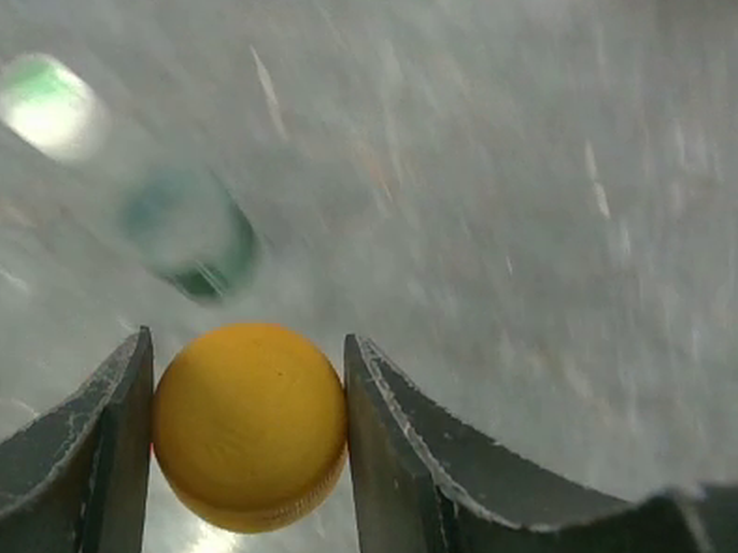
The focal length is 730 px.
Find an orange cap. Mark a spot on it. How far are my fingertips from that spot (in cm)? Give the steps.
Where the fingertips would meet: at (252, 352), depth ≈ 14.9 cm
Orange cap: at (249, 436), depth ≈ 13.6 cm
Ahead = object depth - fingertip depth = 13.6 - 14.9 = -1.3 cm
Right of the fingertips ≈ 0.0 cm
Down from the fingertips ≈ 1.4 cm
Distance = √(ahead² + right² + down²) = √((-1.3)² + 0.0² + 1.4²) = 1.9 cm
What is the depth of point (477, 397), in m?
0.41
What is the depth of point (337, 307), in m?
0.46
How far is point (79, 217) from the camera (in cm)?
53.8
